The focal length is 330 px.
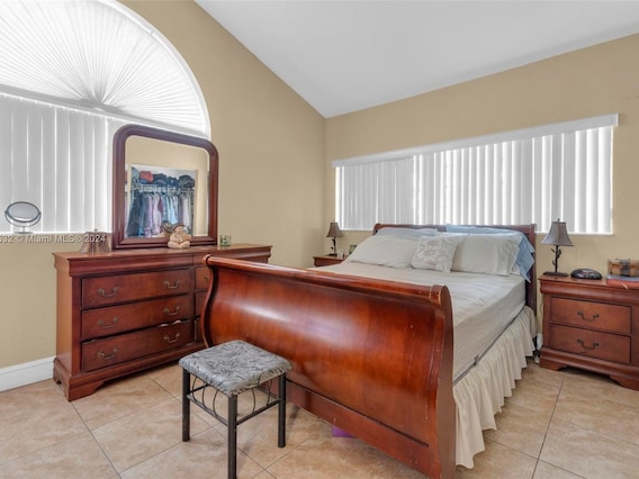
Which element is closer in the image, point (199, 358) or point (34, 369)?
point (199, 358)

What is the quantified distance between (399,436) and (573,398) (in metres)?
1.56

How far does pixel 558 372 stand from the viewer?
8.23 feet

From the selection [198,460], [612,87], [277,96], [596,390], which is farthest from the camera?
[277,96]

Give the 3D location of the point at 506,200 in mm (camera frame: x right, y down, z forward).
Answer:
(1798, -373, 3175)

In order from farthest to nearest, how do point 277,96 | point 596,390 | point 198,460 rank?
point 277,96 → point 596,390 → point 198,460

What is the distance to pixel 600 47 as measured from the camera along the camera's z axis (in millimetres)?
2674

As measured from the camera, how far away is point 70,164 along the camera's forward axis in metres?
2.54

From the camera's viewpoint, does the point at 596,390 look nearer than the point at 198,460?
No

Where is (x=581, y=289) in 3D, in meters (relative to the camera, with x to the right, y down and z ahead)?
(1.92, 0.37, 2.42)

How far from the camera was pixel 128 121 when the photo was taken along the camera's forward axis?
2817 mm

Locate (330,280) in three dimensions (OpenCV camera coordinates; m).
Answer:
(0.05, 0.18, 1.48)

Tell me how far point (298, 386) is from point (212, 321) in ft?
2.70

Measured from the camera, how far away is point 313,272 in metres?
1.58

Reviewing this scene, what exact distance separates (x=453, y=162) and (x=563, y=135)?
3.09 ft

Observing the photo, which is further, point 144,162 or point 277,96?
point 277,96

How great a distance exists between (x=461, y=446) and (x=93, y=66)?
3.47 m

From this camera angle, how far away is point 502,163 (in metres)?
3.19

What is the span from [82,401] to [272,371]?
4.77 feet

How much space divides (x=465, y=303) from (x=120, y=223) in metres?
2.53

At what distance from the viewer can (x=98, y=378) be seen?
2217 mm

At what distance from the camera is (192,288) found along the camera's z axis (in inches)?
106

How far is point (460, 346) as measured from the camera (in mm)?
1505
